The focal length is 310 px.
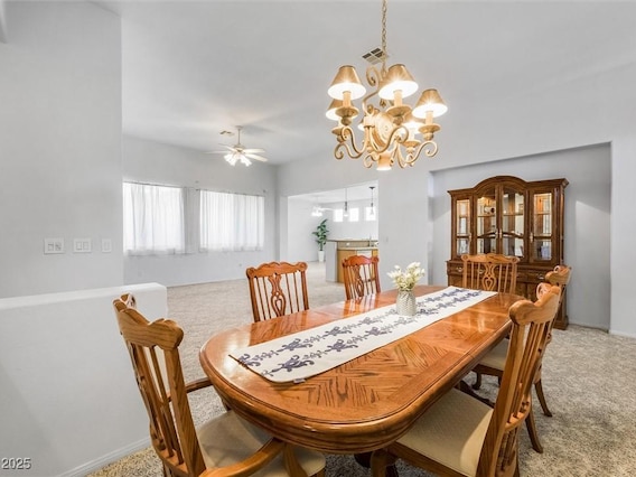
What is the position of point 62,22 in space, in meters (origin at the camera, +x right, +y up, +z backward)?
(-1.94, 1.64, -2.41)

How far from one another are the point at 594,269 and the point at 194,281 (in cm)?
688

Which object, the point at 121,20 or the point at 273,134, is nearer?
the point at 121,20

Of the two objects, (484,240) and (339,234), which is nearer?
(484,240)

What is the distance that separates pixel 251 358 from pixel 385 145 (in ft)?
5.16

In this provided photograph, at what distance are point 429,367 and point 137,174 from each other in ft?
21.4

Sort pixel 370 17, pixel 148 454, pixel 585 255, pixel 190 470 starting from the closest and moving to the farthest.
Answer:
pixel 190 470 < pixel 148 454 < pixel 370 17 < pixel 585 255

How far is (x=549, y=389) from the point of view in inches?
89.5

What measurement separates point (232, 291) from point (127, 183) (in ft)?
9.31

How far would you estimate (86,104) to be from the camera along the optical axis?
250 centimetres

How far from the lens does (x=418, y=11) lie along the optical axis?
247 centimetres

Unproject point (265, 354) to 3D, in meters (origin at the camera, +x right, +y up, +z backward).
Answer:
(-0.20, -0.45, -1.22)

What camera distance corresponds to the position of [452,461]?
102 cm

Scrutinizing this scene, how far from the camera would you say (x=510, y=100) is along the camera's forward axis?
404 cm

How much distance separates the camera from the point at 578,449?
164 cm

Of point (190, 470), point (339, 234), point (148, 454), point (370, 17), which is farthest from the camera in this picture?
point (339, 234)

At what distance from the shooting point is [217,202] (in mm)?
7215

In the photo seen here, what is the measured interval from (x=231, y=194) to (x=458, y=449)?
23.2 feet

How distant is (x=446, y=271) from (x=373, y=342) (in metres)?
3.87

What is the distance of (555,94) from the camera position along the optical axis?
3.69 meters

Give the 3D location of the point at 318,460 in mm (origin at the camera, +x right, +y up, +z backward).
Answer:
(3, -742, -1038)

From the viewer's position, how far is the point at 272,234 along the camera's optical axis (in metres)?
8.24

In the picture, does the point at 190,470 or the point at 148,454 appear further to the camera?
the point at 148,454
